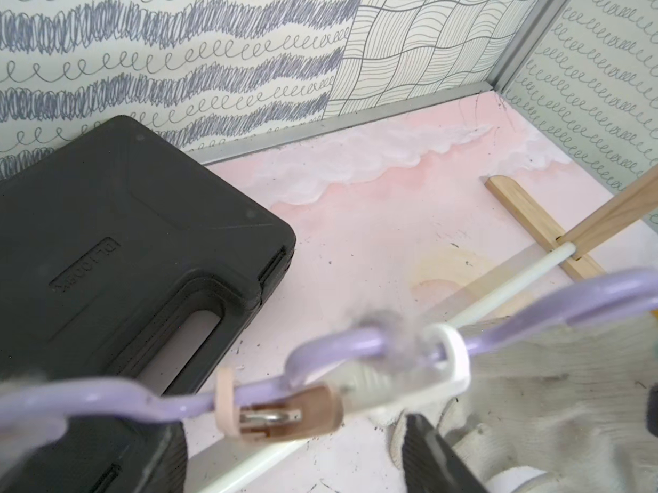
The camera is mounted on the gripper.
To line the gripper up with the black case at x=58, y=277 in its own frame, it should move 14cm left and 3cm down.
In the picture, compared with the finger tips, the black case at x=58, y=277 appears higher.
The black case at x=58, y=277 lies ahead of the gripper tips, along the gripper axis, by 12cm.
